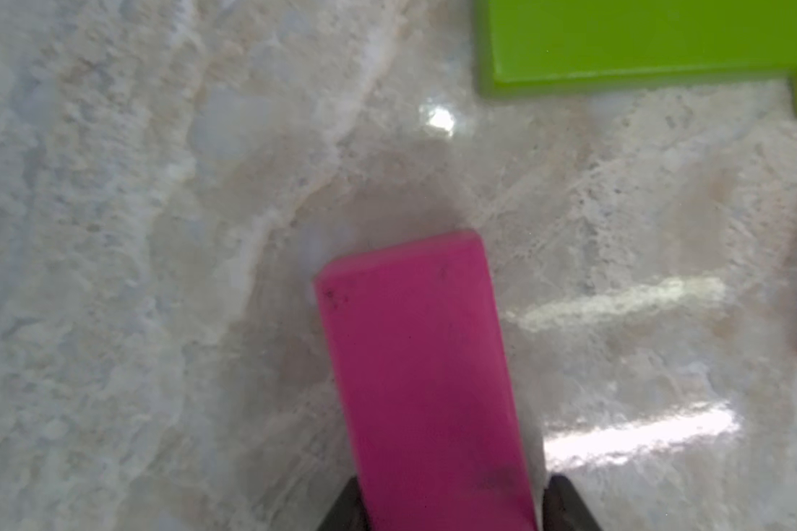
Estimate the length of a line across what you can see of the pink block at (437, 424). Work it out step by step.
True span ≈ 2.8 cm
Endpoints: (352, 444), (514, 407)
Apparent span = √((514 - 352)² + (444 - 407)²) = 166 px
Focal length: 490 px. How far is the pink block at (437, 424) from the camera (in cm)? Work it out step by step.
Distance from the camera = focal length · true span / apparent span = 490 · 2.8 / 166 = 8.3 cm
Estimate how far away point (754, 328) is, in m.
0.10
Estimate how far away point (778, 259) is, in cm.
10.3
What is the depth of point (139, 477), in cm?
9.2
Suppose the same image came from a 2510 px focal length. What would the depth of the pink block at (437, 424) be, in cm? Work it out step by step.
Distance from the camera = focal length · true span / apparent span = 2510 · 2.8 / 166 = 42.3 cm
